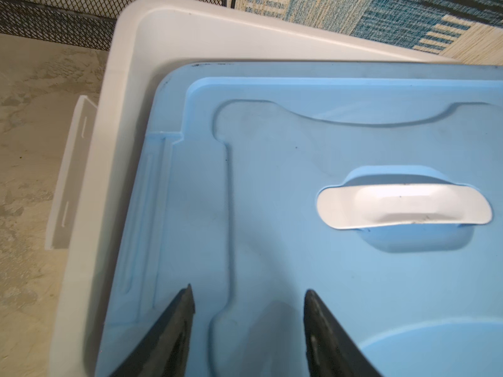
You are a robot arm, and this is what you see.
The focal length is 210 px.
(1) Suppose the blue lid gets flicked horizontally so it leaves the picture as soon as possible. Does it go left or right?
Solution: right
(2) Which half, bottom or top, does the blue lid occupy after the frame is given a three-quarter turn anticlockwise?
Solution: bottom
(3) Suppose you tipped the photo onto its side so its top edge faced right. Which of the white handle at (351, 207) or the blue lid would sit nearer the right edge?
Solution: the white handle
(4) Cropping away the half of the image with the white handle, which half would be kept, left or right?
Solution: left
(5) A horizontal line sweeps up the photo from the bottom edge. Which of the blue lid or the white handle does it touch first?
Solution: the blue lid
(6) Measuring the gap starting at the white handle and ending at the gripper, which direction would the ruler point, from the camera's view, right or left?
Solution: left
